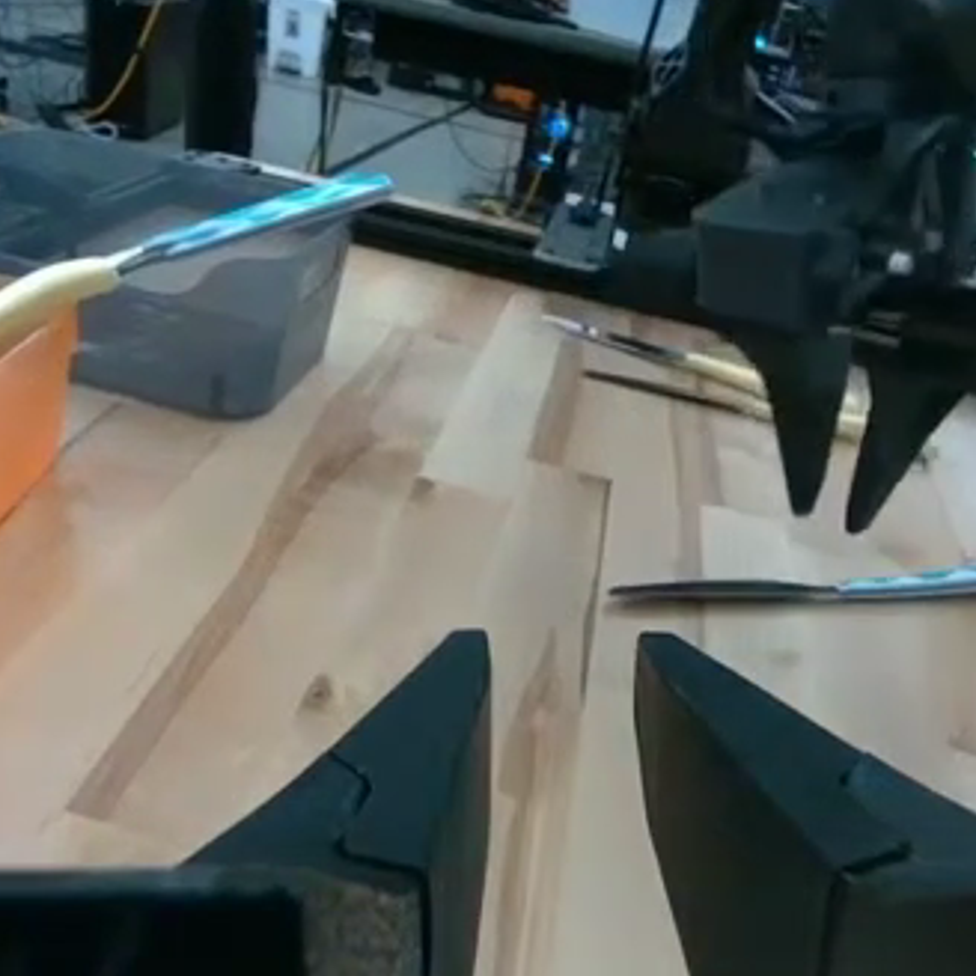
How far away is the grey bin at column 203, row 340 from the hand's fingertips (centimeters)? ~36.3 cm
